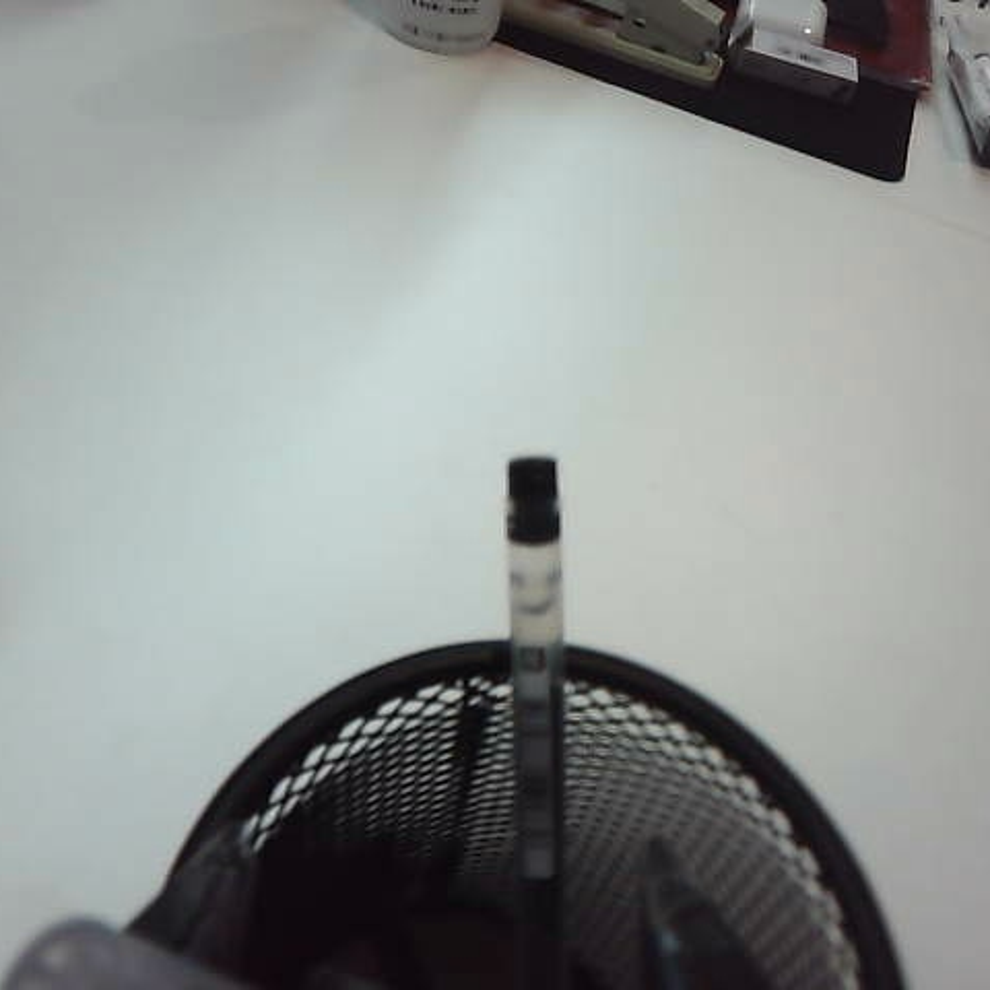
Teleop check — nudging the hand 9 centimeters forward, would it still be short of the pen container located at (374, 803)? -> no
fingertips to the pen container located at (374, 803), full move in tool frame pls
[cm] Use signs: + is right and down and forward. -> -1.5, 3.2, 3.8
